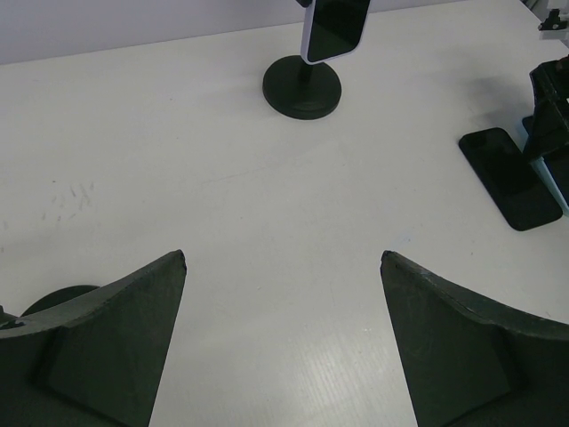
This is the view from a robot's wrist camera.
Taking depth into account, the stand at (302, 86) and the phone at (336, 27) are 125 mm apart.
The estimated depth of the phone at (336, 27) from the camera is 359 mm.
Point (292, 334) sits 349 mm from the camera.
The stand at (302, 86) lies at roughly 479 mm from the camera.
distance from point (21, 136) to point (188, 304) is roughly 295 mm
From the lens, point (21, 136) is about 415 mm away.
From where the picture was taken, point (100, 388) is about 82 mm away.
